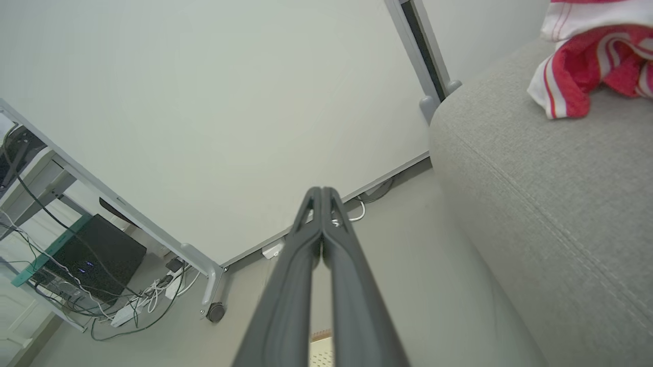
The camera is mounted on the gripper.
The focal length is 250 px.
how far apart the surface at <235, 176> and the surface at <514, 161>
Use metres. 0.721 metres.
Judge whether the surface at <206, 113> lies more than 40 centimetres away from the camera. Yes.
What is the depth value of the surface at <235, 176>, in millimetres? 791 millimetres.
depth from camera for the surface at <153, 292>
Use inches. 52.2 inches.
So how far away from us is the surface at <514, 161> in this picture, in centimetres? 24.9 centimetres.
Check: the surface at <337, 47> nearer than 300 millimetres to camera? No.
